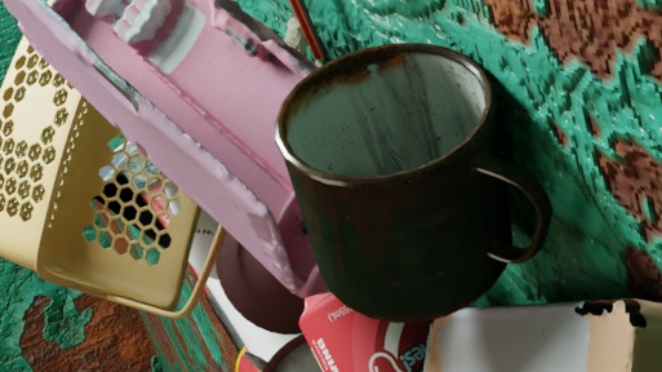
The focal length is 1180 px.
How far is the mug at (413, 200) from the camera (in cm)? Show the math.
Edges: (346, 54), (467, 305)
Actual size ≈ 10.9 cm
Size in the image = √((467 - 346)² + (305 - 54)²) = 279 px
Depth = focal length · actual size / size in the image = 1180 · 10.9 / 279 = 46.1 cm
